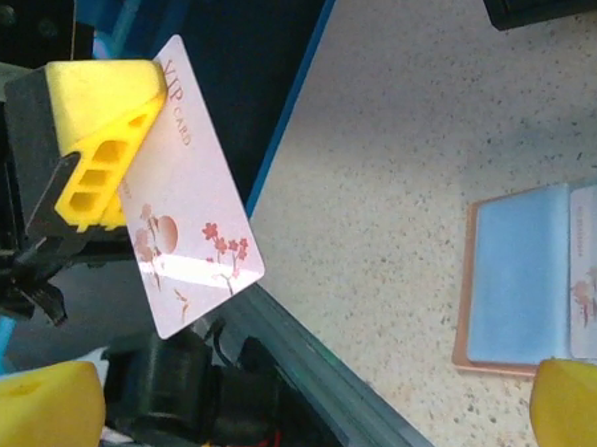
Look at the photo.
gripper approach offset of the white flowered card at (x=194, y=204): 2.8 inches
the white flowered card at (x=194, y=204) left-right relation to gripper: Left
